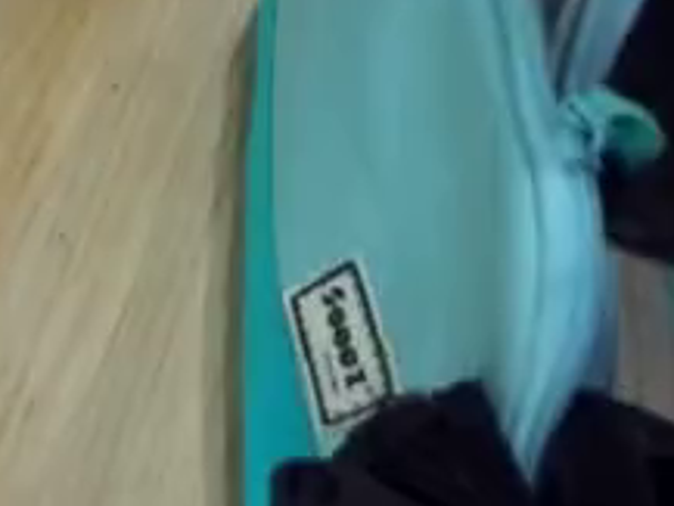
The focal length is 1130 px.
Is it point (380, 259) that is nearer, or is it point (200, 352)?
point (380, 259)

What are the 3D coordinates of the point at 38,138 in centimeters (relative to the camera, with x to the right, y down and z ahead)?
(-8.1, -3.1, 30.4)

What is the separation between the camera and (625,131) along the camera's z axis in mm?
207

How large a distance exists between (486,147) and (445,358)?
1.67 inches

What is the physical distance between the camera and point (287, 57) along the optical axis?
0.285 m

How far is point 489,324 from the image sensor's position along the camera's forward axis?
0.666 ft

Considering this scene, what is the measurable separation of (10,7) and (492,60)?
16.8 centimetres

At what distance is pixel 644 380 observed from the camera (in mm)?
301

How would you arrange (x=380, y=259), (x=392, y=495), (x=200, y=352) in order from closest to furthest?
(x=392, y=495)
(x=380, y=259)
(x=200, y=352)

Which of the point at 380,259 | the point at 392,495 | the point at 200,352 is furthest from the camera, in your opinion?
the point at 200,352

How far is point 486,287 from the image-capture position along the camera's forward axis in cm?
20.7

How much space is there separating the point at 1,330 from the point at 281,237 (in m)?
0.072

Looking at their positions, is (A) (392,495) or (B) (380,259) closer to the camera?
(A) (392,495)

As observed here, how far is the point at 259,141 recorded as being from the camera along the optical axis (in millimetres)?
290

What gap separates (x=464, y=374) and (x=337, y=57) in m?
0.091

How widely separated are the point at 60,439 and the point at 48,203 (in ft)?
0.227

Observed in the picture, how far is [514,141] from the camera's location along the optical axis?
217mm

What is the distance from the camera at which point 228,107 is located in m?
0.327

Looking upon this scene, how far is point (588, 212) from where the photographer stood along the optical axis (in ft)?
0.681

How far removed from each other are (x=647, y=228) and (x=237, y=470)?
108 millimetres

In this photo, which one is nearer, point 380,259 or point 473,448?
point 473,448

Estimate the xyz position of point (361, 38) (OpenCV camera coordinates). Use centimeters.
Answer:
(0.5, -4.7, 25.7)

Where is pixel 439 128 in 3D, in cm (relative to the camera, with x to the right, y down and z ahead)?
(2.0, -2.4, 22.7)
